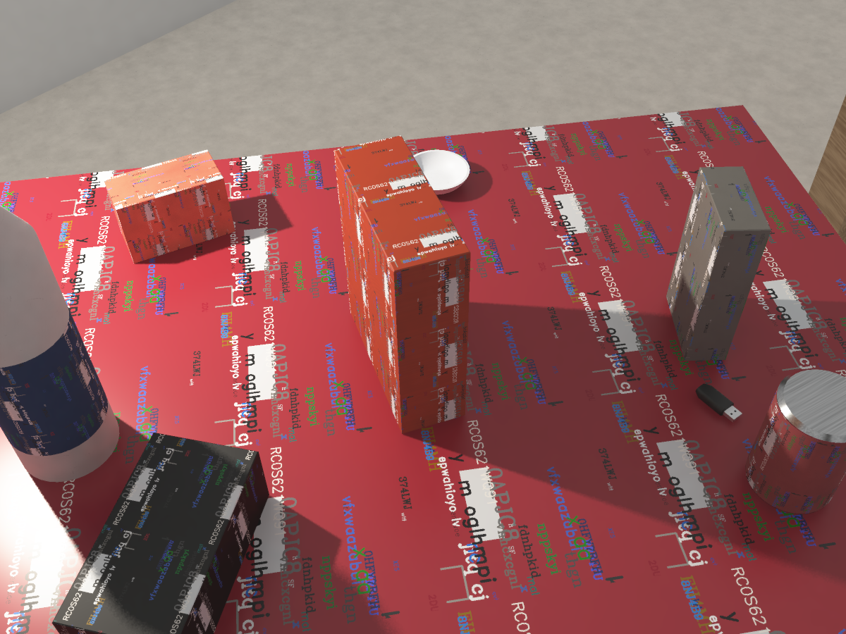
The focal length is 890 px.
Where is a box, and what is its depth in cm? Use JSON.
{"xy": [170, 205], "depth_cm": 95.6}
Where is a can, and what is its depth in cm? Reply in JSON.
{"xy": [801, 443], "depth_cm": 69.3}
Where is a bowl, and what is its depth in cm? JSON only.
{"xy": [443, 170], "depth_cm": 108.7}
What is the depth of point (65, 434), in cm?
74.9
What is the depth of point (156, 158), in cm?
271.3
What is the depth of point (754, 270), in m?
0.789
